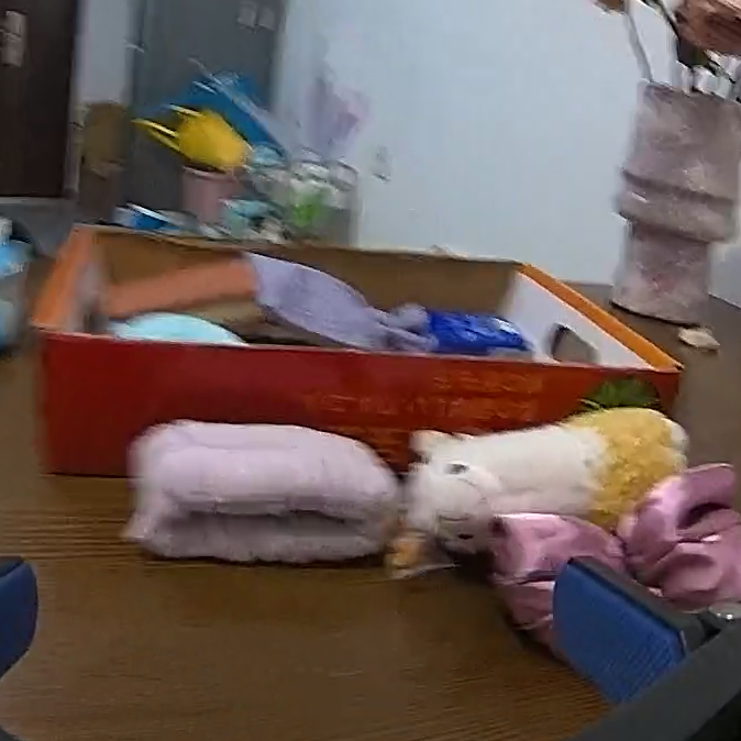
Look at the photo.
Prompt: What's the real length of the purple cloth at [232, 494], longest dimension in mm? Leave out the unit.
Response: 109

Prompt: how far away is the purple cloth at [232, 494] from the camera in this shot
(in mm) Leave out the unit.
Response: 316

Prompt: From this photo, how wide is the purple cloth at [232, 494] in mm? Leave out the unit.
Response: 56

